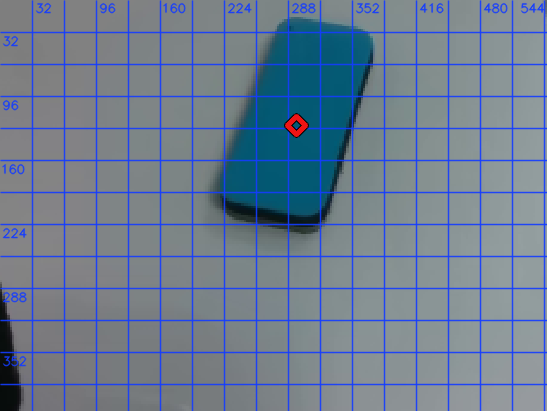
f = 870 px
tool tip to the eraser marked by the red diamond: 28.8 cm.
